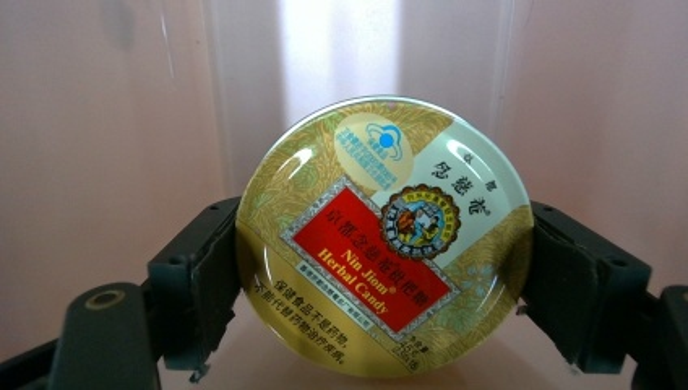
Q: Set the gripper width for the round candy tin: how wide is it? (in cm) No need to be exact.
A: About 6 centimetres across.
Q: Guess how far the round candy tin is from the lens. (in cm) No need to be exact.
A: Approximately 7 centimetres.
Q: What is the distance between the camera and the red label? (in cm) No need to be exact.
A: Looks like 7 centimetres.
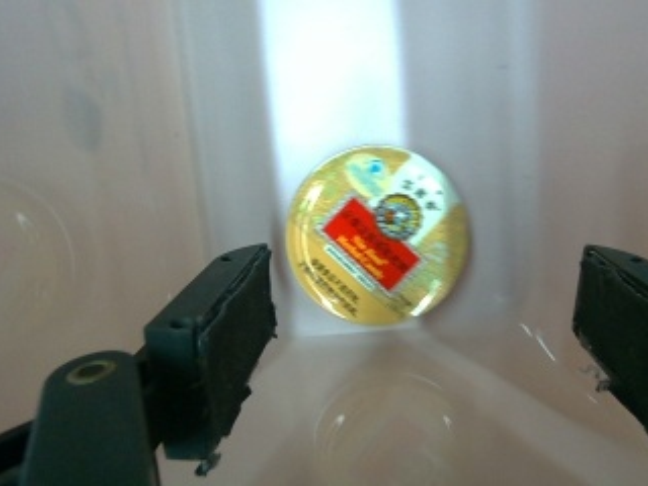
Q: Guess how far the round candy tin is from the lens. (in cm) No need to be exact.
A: Approximately 17 centimetres.
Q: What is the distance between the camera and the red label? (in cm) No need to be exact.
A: Looks like 17 centimetres.
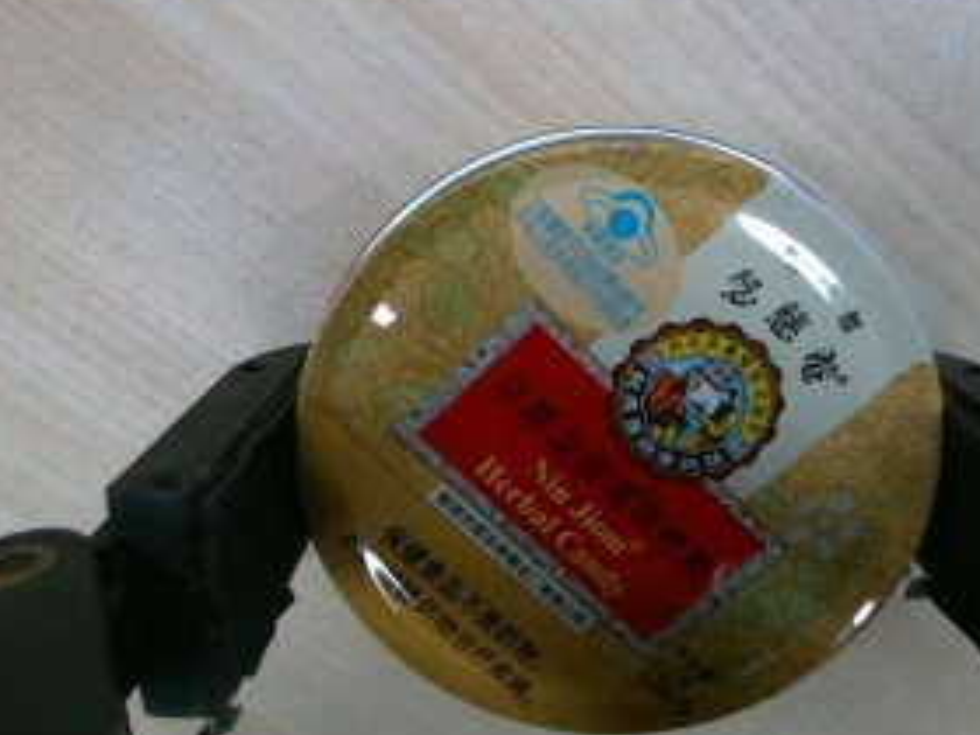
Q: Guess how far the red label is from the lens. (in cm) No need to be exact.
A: Approximately 7 centimetres.
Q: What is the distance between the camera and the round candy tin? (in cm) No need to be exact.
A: Looks like 7 centimetres.
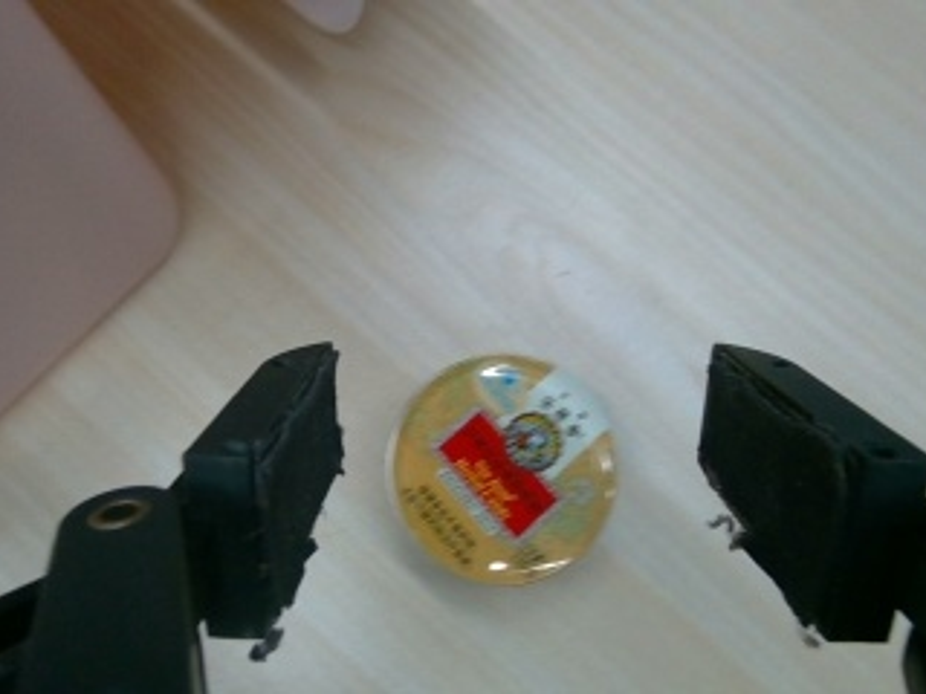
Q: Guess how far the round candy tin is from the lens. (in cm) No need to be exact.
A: Approximately 19 centimetres.
